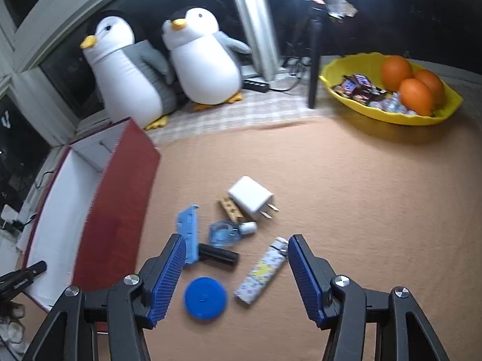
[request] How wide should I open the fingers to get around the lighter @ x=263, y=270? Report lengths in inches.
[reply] Best guess: 0.9 in.
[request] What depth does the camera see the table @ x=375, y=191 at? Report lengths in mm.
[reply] 235 mm.
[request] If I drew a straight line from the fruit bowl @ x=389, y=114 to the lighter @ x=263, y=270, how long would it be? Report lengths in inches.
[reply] My estimate is 10.4 in.
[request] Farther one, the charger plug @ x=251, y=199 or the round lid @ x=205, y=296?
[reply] It would be the charger plug.
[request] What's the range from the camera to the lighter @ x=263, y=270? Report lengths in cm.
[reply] That's 21.5 cm.
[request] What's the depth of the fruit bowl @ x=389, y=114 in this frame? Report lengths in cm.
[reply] Its depth is about 23.4 cm.
